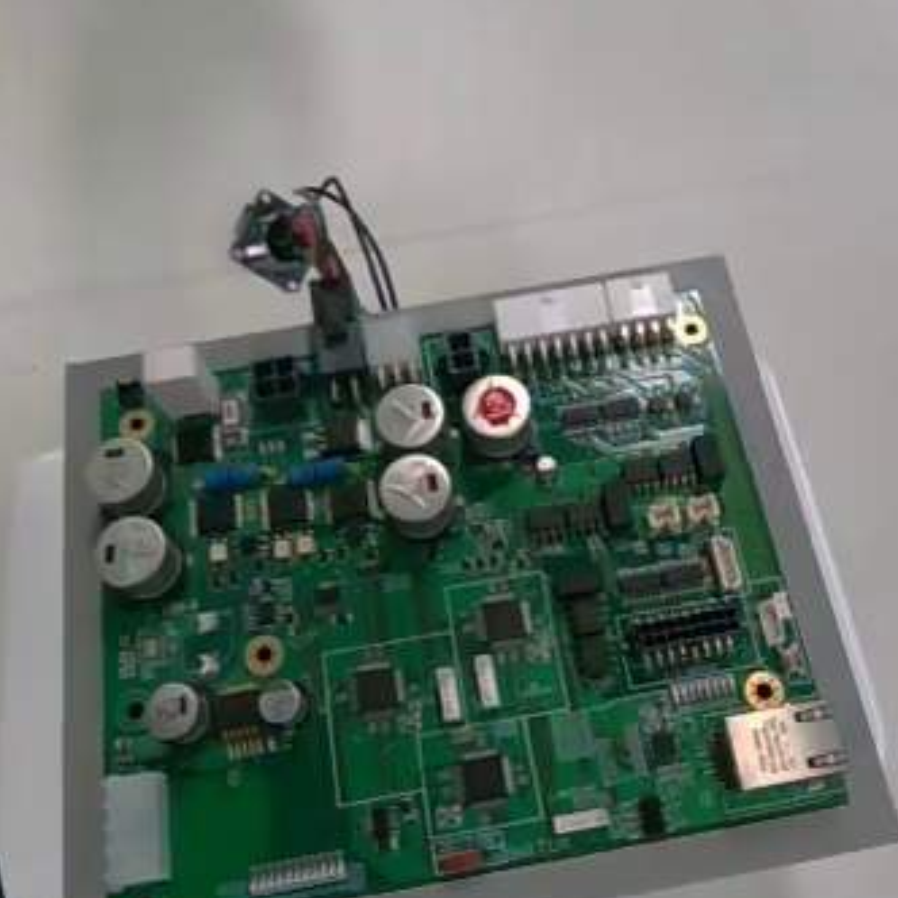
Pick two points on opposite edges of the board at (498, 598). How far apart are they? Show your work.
Actual size ≈ 17.2 cm
Edges: (103, 666), (775, 552)
Size in the image = √((775 - 103)² + (666 - 552)²) = 682 px
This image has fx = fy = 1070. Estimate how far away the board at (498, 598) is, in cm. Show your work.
Distance = focal length · actual size / size in the image = 1070 · 17.2 / 682 = 27.0 cm
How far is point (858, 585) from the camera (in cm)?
40.8
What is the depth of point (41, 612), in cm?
31.0
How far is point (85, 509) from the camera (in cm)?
28.2
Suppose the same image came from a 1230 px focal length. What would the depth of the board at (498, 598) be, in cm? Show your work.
Distance = focal length · actual size / size in the image = 1230 · 17.2 / 682 = 31.0 cm
